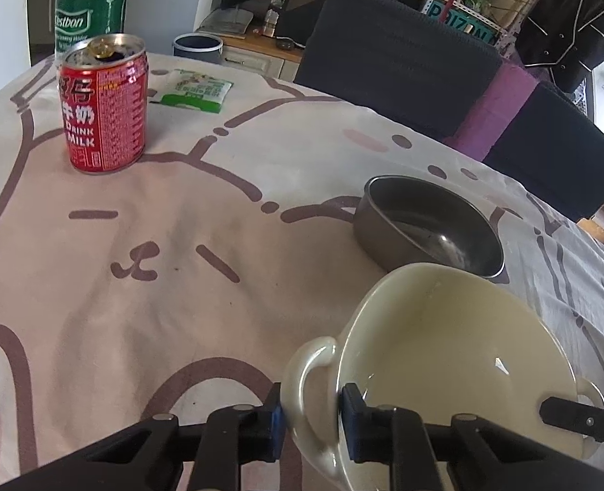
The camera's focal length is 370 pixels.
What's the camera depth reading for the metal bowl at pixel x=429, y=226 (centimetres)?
The metal bowl at pixel x=429, y=226 lies at roughly 28.4 cm from the camera.
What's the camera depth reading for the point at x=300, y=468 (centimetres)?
The point at x=300, y=468 lies at roughly 16.3 cm from the camera.
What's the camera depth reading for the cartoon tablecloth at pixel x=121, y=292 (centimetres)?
The cartoon tablecloth at pixel x=121, y=292 lies at roughly 19.5 cm from the camera.
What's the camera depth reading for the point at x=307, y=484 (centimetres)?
The point at x=307, y=484 lies at roughly 15.9 cm from the camera.
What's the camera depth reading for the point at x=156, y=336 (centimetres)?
The point at x=156, y=336 lies at roughly 18.6 cm from the camera.
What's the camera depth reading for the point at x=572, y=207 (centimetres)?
The point at x=572, y=207 lies at roughly 86.0 cm from the camera.
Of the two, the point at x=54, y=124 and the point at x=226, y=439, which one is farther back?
Comparing the point at x=226, y=439 and the point at x=54, y=124, the more distant object is the point at x=54, y=124.
